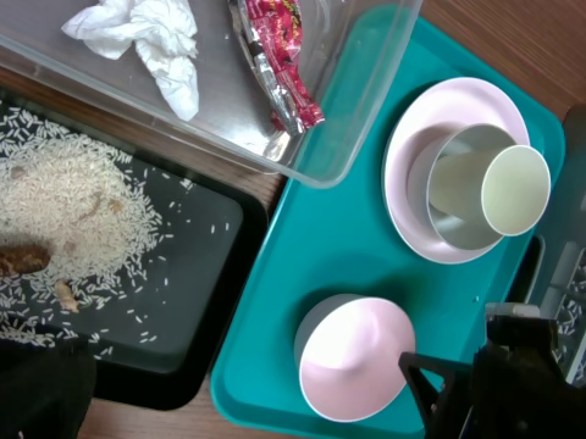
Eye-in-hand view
Query: In terms of distance from the camera, does the spot at column 114, row 24 exceed the spot at column 241, row 26?
Result: no
Query: 50 centimetres: is the spot at column 453, row 99 farther than that from the camera?
Result: no
Query: Is distance camera to the spot at column 421, row 229 smaller than 30 centimetres?
Result: no
Query: From the camera, how far is the spot at column 5, row 62? Round it.
Result: approximately 27 centimetres
Query: camera to the spot at column 244, row 185 distance pls
Round it.
Result: approximately 35 centimetres
Query: Work out how far the spot at column 300, row 326 is from the camera's viewpoint. Round it.
Result: approximately 38 centimetres
